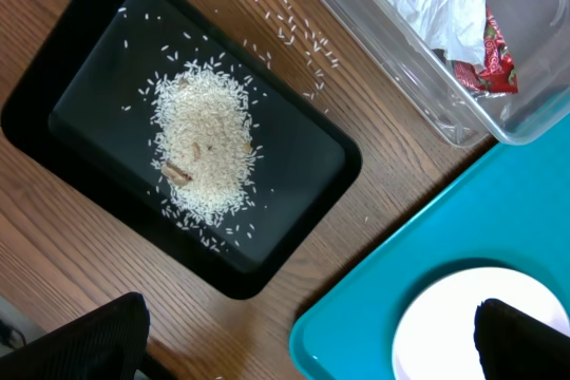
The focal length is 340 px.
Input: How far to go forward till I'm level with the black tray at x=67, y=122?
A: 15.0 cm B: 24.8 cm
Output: B
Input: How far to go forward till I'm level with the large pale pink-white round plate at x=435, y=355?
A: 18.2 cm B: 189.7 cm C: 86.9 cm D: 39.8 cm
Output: A
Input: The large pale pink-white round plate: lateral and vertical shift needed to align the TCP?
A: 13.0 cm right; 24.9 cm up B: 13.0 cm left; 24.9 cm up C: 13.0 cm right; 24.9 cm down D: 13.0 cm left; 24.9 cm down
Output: C
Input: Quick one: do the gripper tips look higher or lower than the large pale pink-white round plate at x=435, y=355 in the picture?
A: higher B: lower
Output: A
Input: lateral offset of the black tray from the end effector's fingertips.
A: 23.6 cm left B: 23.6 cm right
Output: A
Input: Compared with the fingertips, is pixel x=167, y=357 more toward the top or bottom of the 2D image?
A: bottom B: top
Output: A
